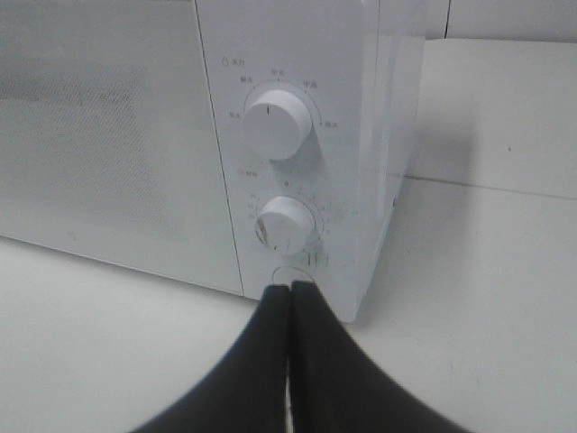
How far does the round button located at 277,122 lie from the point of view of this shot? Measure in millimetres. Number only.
246
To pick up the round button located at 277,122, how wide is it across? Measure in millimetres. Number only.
35
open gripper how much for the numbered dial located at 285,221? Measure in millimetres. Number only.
36
